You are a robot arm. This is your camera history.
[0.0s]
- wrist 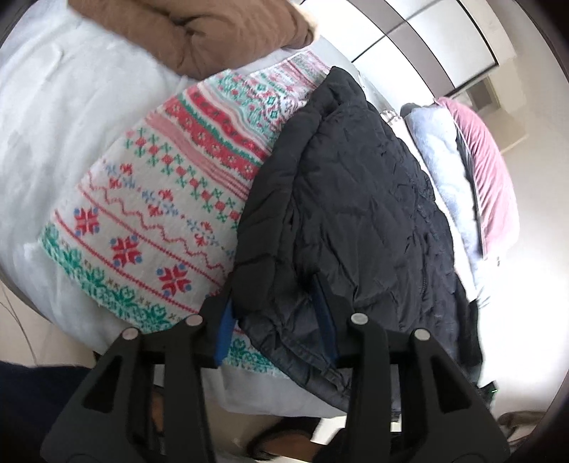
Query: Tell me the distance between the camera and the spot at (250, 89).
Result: approximately 18.8 cm
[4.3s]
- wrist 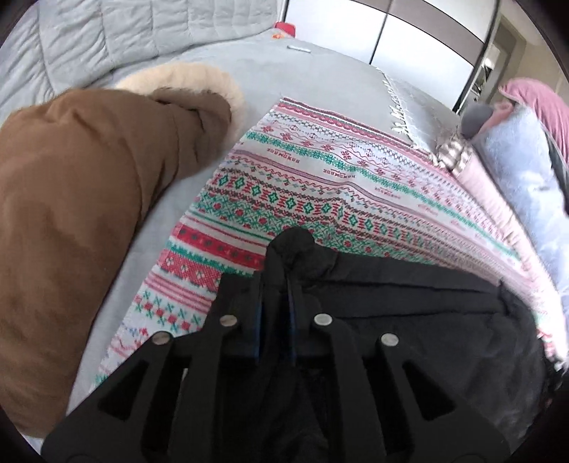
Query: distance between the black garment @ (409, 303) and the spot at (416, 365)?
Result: approximately 13.2 cm
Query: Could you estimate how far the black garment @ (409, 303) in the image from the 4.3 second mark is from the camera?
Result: approximately 15.7 cm
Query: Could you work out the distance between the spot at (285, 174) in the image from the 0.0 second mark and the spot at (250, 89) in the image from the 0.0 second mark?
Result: approximately 11.4 cm
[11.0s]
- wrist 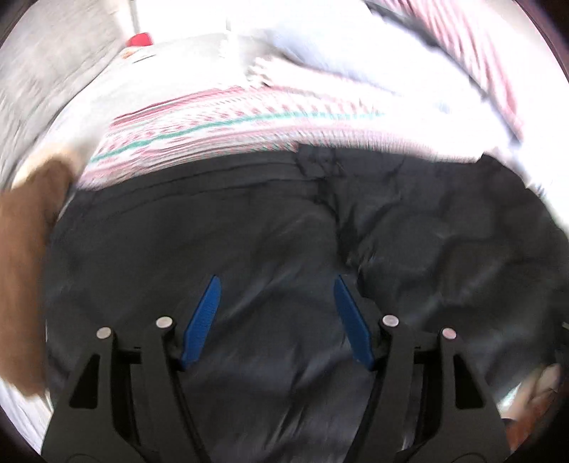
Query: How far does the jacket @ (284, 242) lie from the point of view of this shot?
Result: approximately 20.0 cm
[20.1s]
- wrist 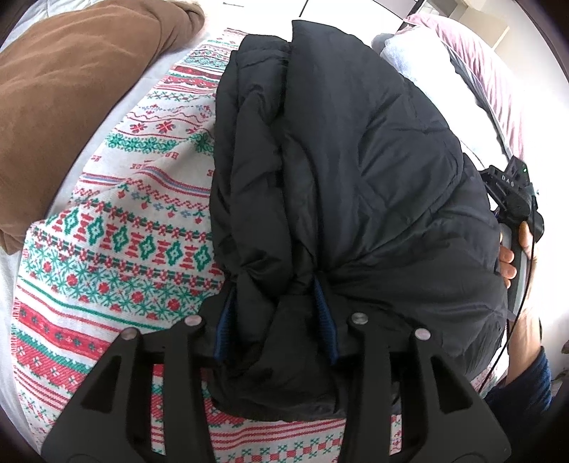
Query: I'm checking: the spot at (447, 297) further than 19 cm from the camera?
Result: nope
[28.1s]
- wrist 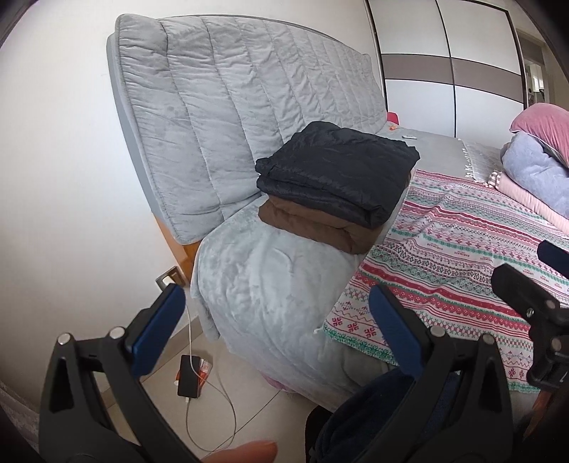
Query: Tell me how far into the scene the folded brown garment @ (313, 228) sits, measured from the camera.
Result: approximately 42.1 cm
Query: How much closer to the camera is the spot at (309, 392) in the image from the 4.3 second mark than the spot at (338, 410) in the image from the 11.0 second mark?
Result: 3.3 cm
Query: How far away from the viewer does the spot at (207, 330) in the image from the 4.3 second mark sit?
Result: approximately 6.8 cm
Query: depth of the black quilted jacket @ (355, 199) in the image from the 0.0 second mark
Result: approximately 18.0 cm
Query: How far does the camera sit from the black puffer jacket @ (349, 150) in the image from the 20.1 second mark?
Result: approximately 12.1 cm
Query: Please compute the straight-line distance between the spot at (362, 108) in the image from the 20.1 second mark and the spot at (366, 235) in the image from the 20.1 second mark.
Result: approximately 8.7 cm
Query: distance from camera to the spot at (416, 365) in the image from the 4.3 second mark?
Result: approximately 4.8 cm
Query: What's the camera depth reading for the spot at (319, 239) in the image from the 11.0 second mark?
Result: approximately 21.1 cm
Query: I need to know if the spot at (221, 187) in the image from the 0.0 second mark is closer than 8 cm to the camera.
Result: nope
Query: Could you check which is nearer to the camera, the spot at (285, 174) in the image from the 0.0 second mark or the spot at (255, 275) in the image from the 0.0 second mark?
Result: the spot at (255, 275) in the image from the 0.0 second mark
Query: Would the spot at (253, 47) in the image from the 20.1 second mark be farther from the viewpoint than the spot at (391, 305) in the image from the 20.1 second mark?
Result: yep
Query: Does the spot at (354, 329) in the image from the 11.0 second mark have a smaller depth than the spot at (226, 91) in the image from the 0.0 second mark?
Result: yep
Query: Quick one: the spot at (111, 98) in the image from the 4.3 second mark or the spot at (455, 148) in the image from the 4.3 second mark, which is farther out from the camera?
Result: the spot at (455, 148) in the image from the 4.3 second mark
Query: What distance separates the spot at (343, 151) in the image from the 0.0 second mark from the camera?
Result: approximately 21.1 cm
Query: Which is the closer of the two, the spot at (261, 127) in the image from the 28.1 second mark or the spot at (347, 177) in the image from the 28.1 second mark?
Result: the spot at (347, 177) in the image from the 28.1 second mark
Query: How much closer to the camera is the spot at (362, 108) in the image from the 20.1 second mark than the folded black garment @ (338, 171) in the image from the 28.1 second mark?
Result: 26.0 cm
